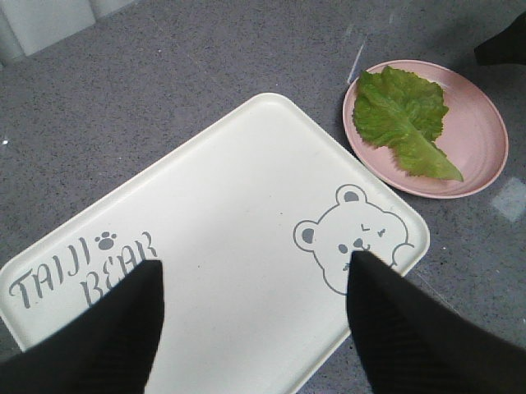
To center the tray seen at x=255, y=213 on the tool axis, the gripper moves 0.006 m right and 0.125 m down.
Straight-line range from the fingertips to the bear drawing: 0.344 m.
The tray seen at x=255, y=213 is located 0.322 m from the end effector's fingertips.
